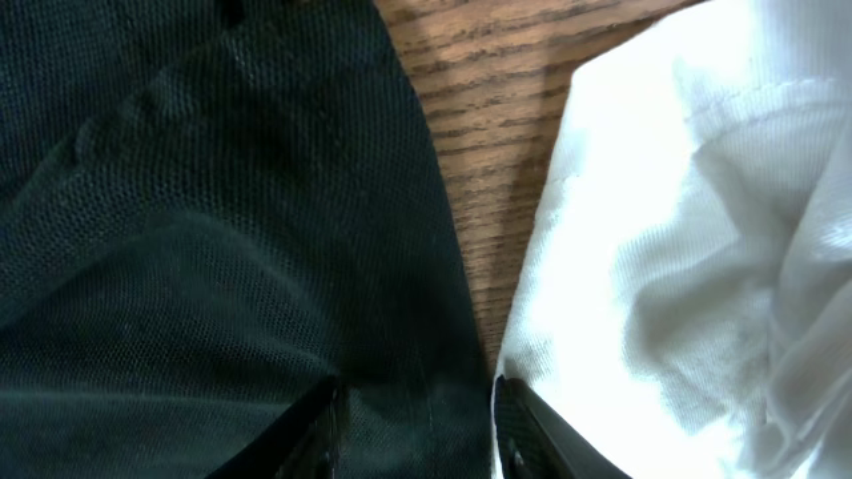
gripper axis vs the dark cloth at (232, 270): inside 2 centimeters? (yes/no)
no
